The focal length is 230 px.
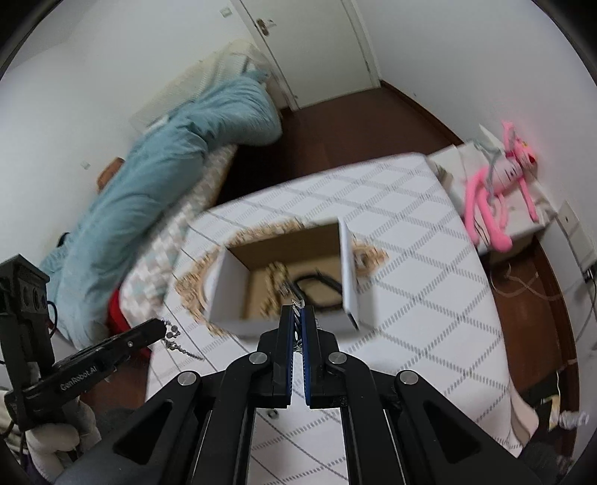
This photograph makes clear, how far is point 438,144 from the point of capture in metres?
1.003

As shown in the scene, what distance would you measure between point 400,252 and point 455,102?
3.415 feet

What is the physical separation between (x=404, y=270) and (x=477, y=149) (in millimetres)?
737

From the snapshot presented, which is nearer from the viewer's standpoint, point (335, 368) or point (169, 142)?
point (335, 368)

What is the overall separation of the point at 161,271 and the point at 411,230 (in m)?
0.533

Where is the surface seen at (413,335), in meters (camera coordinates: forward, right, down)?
(0.230, 0.135, 0.095)

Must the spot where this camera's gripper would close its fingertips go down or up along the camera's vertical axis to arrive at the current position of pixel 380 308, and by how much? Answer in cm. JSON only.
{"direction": "down", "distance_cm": 3.1}

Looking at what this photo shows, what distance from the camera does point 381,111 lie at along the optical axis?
140.4cm

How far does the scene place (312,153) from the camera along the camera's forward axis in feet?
4.472

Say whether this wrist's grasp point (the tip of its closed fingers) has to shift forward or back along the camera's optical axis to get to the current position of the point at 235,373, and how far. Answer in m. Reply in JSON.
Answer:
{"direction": "back", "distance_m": 0.061}

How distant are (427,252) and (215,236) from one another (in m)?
0.408

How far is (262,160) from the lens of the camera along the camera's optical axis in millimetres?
1566

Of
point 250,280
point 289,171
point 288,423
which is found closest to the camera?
point 288,423

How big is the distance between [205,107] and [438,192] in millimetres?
1290

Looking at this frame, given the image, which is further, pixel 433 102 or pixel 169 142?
pixel 433 102

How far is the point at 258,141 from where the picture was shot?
3.509 ft

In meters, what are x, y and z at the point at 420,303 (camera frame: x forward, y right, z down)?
(0.247, 0.150, 0.060)

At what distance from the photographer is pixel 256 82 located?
1.288 m

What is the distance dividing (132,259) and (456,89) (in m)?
1.394

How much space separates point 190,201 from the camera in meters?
0.625

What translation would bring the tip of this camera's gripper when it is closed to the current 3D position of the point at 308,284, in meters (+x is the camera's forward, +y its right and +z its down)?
(0.194, 0.015, 0.006)

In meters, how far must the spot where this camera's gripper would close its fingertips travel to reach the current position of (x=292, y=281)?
0.172

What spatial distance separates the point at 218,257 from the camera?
1.429 ft

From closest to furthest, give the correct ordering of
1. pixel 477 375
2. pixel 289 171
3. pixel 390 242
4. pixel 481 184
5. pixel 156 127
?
pixel 477 375 → pixel 390 242 → pixel 481 184 → pixel 289 171 → pixel 156 127

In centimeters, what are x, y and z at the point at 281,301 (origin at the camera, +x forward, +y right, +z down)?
(32.4, -2.3, 6.9)

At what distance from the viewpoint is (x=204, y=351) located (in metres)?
0.326

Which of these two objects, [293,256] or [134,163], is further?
[134,163]
